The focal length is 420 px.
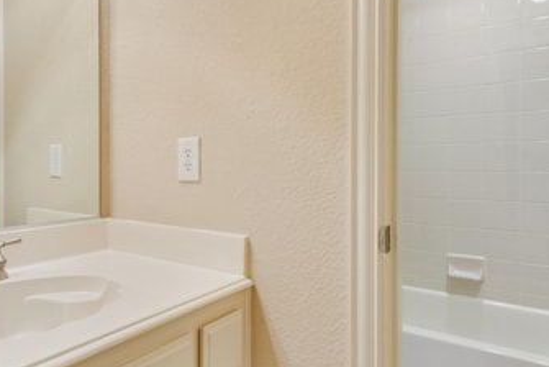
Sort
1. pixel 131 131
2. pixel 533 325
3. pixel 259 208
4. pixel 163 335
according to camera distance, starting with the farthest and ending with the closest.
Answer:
pixel 533 325, pixel 131 131, pixel 259 208, pixel 163 335

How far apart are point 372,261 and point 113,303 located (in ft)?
1.70

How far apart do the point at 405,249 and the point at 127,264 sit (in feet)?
5.78

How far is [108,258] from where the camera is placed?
1.13 m

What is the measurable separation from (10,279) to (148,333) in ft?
1.44

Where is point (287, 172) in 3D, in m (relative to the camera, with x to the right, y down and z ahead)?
(0.02, -0.02, 0.96)

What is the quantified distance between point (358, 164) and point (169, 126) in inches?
19.9

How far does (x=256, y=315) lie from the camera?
39.9 inches

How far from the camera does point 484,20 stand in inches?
88.5

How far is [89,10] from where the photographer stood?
3.92 feet

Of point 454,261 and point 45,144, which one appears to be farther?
point 454,261

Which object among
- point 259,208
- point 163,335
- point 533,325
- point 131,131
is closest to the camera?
point 163,335

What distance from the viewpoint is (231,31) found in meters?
1.01

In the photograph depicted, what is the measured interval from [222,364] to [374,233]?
16.4 inches

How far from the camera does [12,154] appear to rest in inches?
41.2

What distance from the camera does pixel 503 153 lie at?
223 centimetres

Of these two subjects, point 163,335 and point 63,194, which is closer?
point 163,335

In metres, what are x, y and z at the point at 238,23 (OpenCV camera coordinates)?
(-0.10, -0.38, 1.00)

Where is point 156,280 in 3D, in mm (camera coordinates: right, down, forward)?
(-277, 224, 937)

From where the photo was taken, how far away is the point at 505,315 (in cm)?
223

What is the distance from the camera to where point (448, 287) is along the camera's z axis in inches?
92.0

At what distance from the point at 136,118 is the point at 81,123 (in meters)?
0.19
